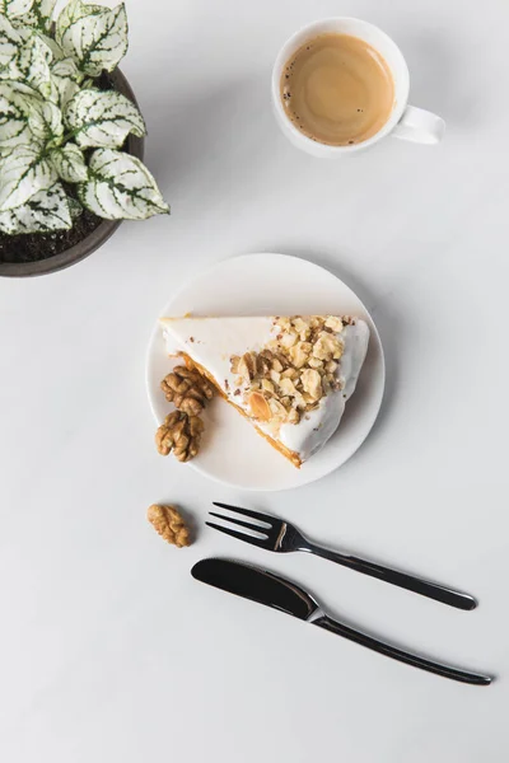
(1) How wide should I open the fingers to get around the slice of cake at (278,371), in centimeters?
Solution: approximately 7.3 centimeters
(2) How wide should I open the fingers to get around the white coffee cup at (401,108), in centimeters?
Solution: approximately 8.2 centimeters
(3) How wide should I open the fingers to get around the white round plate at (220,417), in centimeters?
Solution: approximately 14.9 centimeters
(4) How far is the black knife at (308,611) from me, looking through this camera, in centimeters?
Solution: approximately 73.7 centimeters
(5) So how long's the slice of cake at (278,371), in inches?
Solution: approximately 4.7 inches
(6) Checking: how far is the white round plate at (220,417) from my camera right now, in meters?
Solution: approximately 0.731 meters
